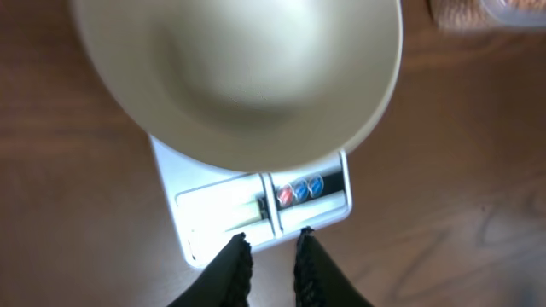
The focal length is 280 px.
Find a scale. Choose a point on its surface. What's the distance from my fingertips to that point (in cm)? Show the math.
Where the fingertips would meet: pixel (272, 252), depth ≈ 9.5 cm
Scale: pixel (226, 203), depth ≈ 21.5 cm
Ahead = object depth - fingertip depth = 21.5 - 9.5 = 12.0 cm
Right of the fingertips ≈ -3.7 cm
Down from the fingertips ≈ 0.4 cm
Straight-line distance = √(ahead² + right² + down²) = √(12.0² + (-3.7)² + 0.4²) = 12.6 cm
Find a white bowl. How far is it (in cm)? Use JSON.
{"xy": [252, 80], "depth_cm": 20.7}
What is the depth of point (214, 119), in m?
0.177
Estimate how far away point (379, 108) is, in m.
0.154
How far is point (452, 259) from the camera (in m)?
0.315
